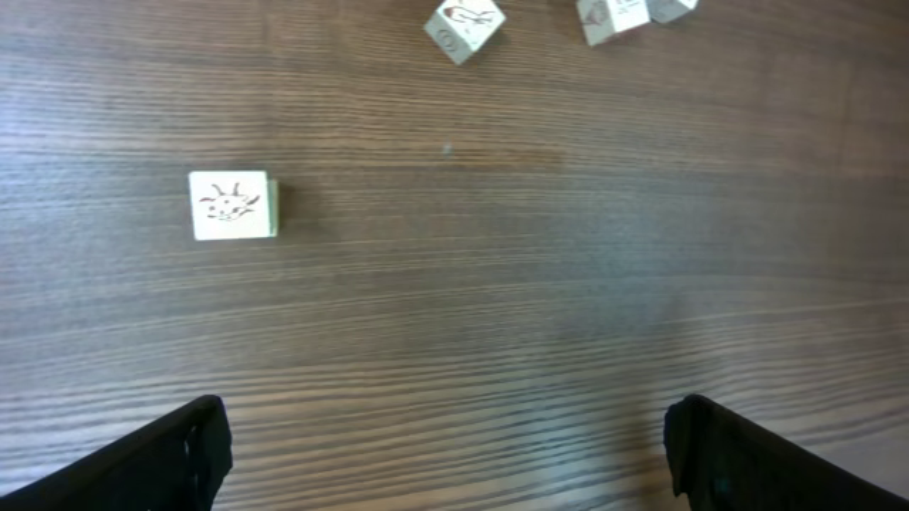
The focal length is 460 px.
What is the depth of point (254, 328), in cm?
26.5
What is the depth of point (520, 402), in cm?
32.7
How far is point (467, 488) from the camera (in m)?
0.32
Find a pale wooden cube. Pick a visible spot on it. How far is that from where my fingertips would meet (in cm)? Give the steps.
Where the fingertips would meet: pixel (450, 420), depth ≈ 9.5 cm
Pale wooden cube: pixel (235, 193), depth ≈ 19.9 cm
Ahead = object depth − fingertip depth = 19.9 − 9.5 = 10.4 cm
Right of the fingertips ≈ -9.5 cm
Down from the fingertips ≈ -6.1 cm
Total distance = √(ahead² + right² + down²) = √(10.4² + (-9.5)² + (-6.1)²) = 15.3 cm
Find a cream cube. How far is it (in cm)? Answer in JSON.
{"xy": [465, 22], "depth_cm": 25.5}
